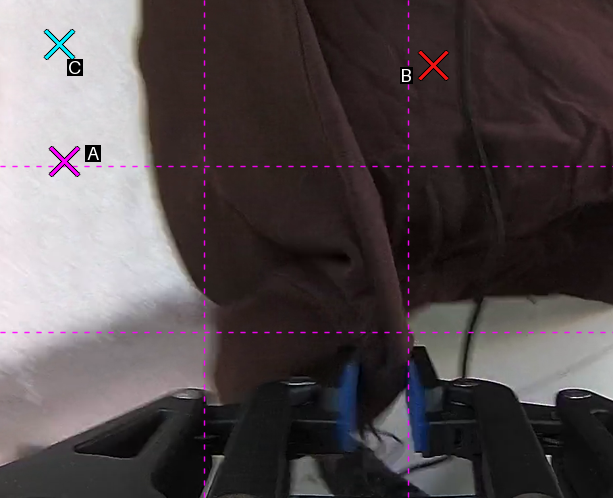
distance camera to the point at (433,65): 0.214 m
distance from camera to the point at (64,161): 0.211 m
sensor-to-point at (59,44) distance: 0.240 m
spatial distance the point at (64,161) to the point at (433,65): 0.173 m
